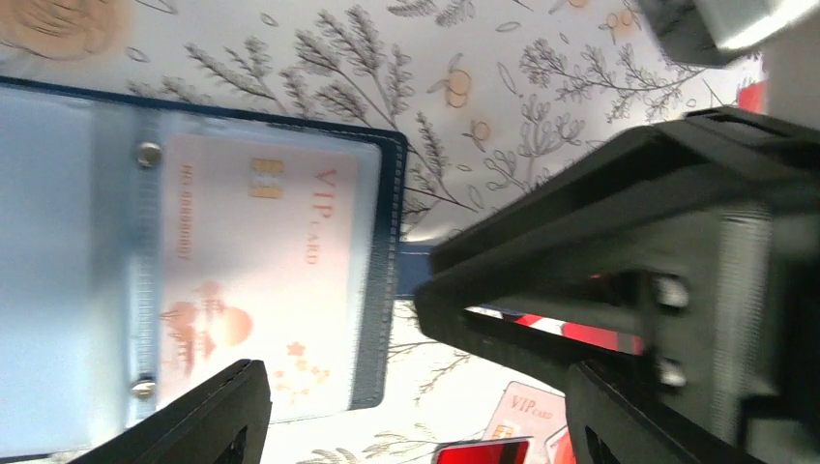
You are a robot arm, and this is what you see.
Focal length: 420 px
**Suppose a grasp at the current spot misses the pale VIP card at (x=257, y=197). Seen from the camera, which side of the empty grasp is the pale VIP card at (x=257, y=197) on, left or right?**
left

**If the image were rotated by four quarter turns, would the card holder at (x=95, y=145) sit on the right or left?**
left

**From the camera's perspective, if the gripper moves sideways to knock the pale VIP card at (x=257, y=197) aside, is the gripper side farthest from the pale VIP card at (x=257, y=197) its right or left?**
right

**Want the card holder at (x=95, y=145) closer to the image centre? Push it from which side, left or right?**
left

